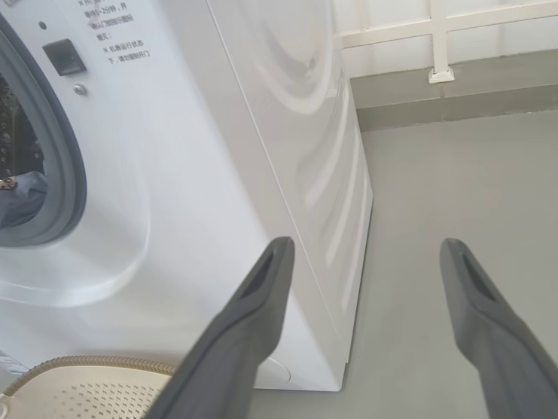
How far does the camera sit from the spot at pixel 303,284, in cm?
38.0cm

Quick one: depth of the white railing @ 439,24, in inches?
37.5in

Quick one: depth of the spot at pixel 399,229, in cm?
70.8cm

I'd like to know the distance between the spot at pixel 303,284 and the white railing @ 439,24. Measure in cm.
91.2cm

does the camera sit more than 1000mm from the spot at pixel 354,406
no

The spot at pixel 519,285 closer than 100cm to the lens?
yes

